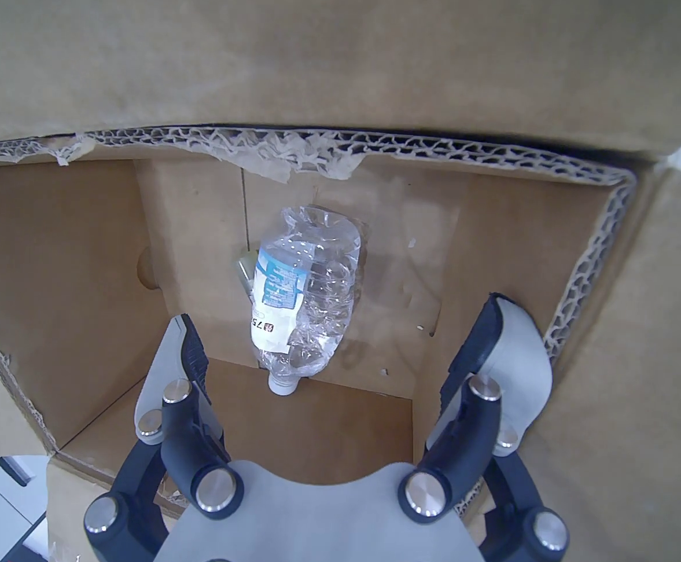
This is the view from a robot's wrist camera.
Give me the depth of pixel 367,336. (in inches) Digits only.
10.4
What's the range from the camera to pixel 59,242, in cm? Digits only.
18.9
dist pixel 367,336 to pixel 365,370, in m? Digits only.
0.044
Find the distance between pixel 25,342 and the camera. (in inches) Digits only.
6.6
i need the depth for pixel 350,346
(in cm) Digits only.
27.3
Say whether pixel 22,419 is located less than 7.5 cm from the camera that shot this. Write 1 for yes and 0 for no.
0
